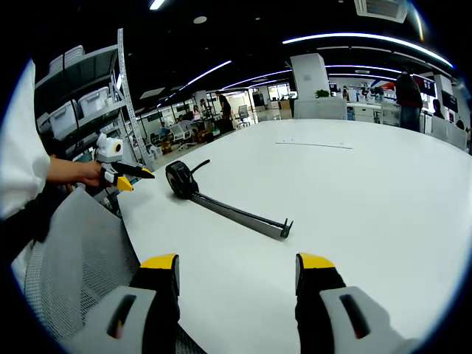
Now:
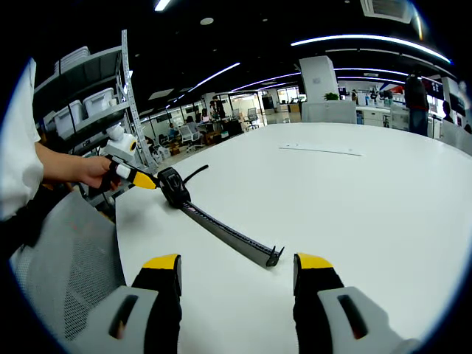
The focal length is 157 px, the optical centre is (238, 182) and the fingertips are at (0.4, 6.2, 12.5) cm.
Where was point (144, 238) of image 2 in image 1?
[157, 228]
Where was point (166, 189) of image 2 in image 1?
[175, 181]
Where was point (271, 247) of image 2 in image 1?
[282, 222]
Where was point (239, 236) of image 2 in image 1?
[254, 218]
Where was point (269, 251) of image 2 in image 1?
[280, 227]
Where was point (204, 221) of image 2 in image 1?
[217, 208]
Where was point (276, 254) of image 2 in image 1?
[287, 227]
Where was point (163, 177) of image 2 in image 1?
[172, 169]
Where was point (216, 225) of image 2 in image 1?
[229, 210]
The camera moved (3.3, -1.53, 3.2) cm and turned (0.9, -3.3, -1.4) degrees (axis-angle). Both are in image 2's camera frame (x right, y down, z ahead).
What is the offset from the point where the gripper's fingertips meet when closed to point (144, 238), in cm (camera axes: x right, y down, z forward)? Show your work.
In image 1: (157, 228)
Lens distortion: too large to triangulate
Depth by eye ≈ 25.3 cm
Right of the camera ≈ -18.4 cm
Down from the camera ≈ 11.0 cm
Offset = (right, down, depth) - fingertips = (-18.4, 11.0, 25.3) - (0.4, 6.2, 12.5) = (-18.8, 4.8, 12.8) cm
Between the fingers? no
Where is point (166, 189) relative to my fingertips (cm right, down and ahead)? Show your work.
In image 1: (175, 181)
Lens distortion: too large to triangulate
Depth by eye ≈ 32.1 cm
Right of the camera ≈ -16.1 cm
Down from the camera ≈ 1.5 cm
Offset = (right, down, depth) - fingertips = (-16.1, 1.5, 32.1) - (0.4, 6.2, 12.5) = (-16.5, -4.7, 19.6) cm
Between the fingers? no
